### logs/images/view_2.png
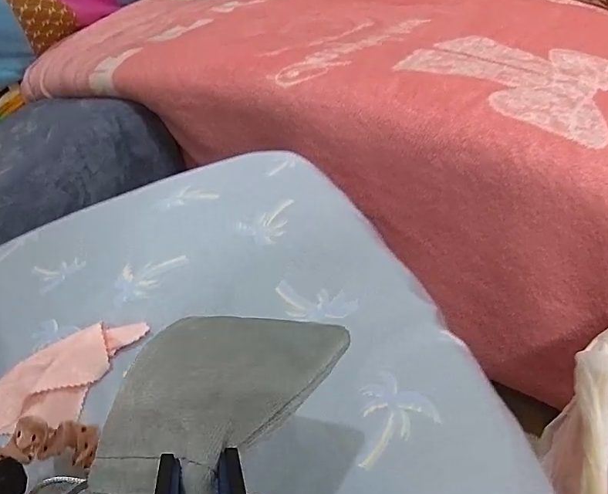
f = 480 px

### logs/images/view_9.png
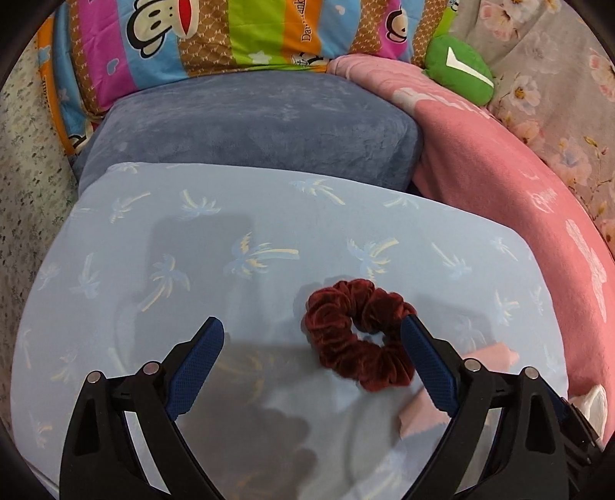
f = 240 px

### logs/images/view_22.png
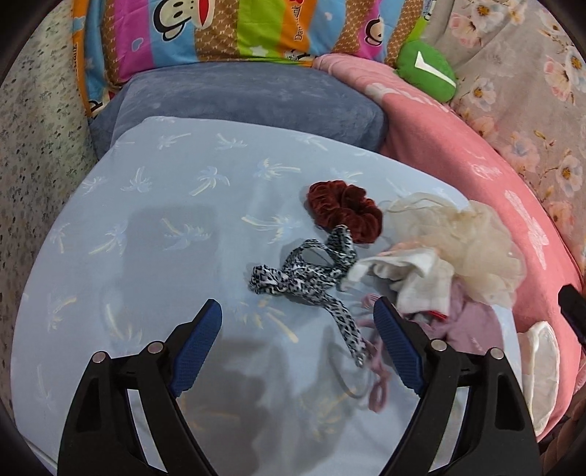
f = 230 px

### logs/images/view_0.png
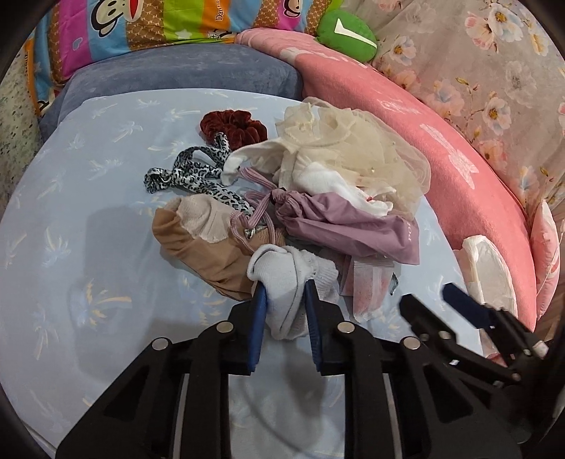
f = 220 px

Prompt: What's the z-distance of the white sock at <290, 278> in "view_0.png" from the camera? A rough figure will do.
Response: Seen from the camera, the white sock at <290, 278> in "view_0.png" lies at a depth of 12 centimetres.

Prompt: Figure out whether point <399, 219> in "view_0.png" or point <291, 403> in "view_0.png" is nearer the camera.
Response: Of point <291, 403> in "view_0.png" and point <399, 219> in "view_0.png", the lower depth value goes to point <291, 403> in "view_0.png".

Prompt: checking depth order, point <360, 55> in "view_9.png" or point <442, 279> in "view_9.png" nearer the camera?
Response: Between point <360, 55> in "view_9.png" and point <442, 279> in "view_9.png", the one more in the foreground is point <442, 279> in "view_9.png".

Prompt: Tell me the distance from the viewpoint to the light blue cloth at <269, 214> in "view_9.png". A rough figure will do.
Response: The light blue cloth at <269, 214> in "view_9.png" has a depth from the camera of 21 centimetres.

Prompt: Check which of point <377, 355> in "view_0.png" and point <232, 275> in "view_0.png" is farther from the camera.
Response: Comparing point <232, 275> in "view_0.png" and point <377, 355> in "view_0.png", the more distant object is point <232, 275> in "view_0.png".

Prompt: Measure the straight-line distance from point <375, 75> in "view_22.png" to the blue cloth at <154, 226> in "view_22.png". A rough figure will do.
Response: The segment joining point <375, 75> in "view_22.png" and the blue cloth at <154, 226> in "view_22.png" has a length of 84 centimetres.

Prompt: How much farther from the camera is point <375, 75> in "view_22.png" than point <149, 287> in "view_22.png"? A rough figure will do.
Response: The camera's distance to point <375, 75> in "view_22.png" is greater than its distance to point <149, 287> in "view_22.png" by 47 centimetres.

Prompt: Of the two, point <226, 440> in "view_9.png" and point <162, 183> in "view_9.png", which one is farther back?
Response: Of point <226, 440> in "view_9.png" and point <162, 183> in "view_9.png", the one with the larger depth is point <162, 183> in "view_9.png".

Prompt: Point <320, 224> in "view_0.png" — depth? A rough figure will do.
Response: The distance between the lens and point <320, 224> in "view_0.png" is 16 centimetres.

